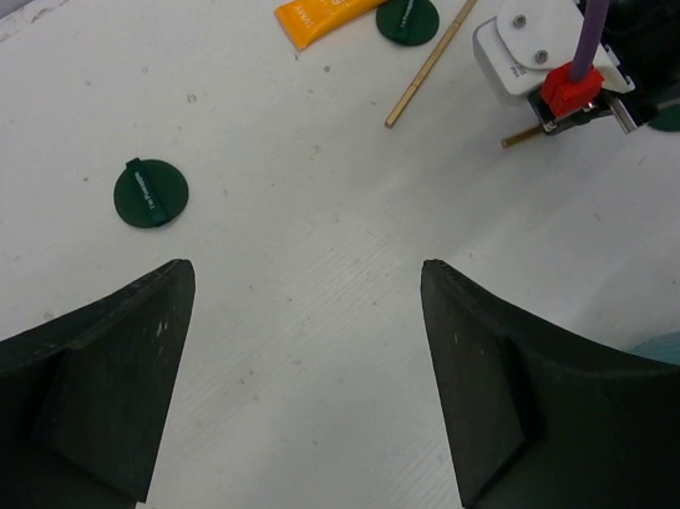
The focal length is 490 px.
The gripper must shift which way to line up with the dark green compact at (x=151, y=191), left or right?
left
Along the direction of approach, how far does the dark green compact at (x=151, y=191) lie ahead of the tips (mm)?
146 mm
